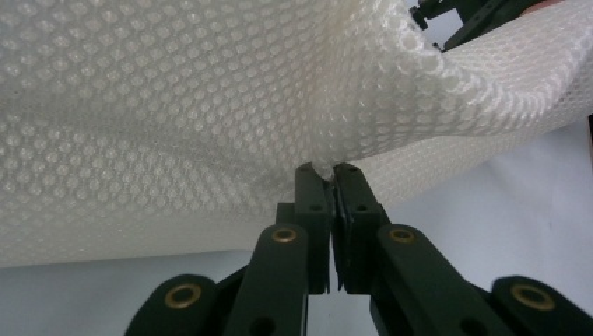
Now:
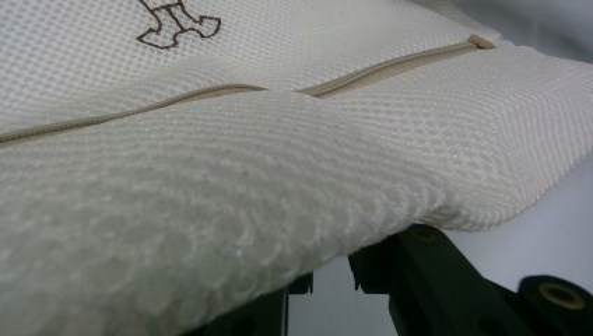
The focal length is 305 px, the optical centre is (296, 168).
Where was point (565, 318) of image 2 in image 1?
on the gripper
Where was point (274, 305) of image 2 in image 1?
on the gripper
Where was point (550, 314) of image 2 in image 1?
on the gripper
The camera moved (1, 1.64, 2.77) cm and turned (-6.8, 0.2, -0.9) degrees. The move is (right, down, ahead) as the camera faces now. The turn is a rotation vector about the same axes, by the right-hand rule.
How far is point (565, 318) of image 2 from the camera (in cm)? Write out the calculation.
In image 1: it moves with the camera, so can't triangulate
Depth: about 5.3 cm
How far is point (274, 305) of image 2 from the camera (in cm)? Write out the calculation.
In image 1: it moves with the camera, so can't triangulate
Depth: about 5.4 cm
